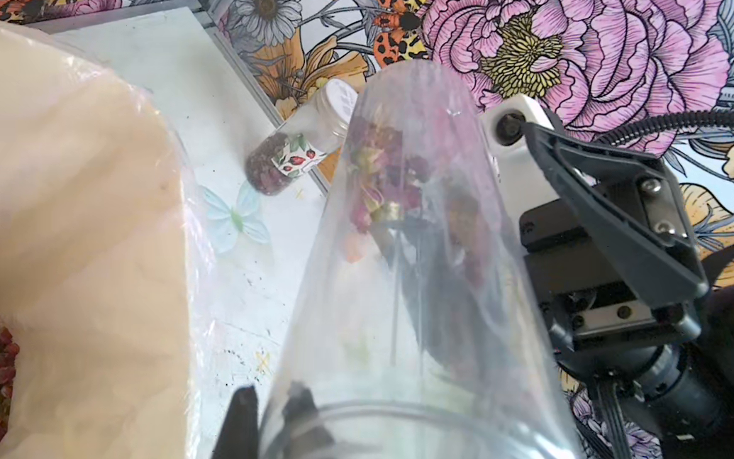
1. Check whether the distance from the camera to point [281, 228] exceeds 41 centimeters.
yep
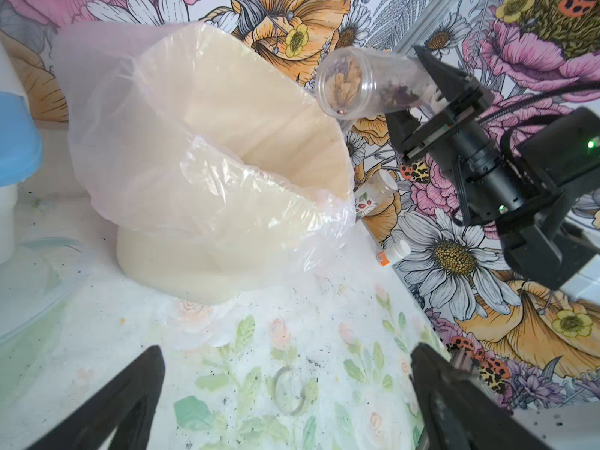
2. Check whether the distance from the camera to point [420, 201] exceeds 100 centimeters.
nope
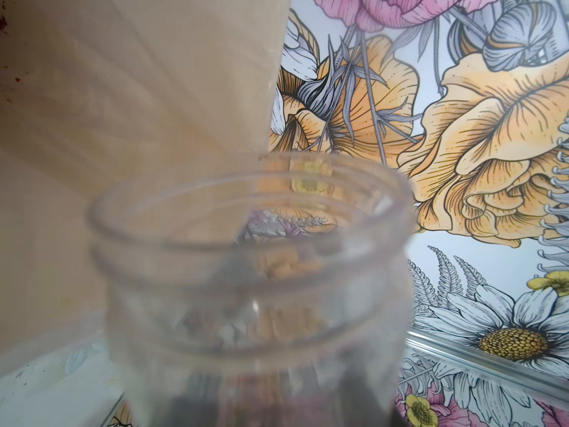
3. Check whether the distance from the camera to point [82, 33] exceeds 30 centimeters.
nope
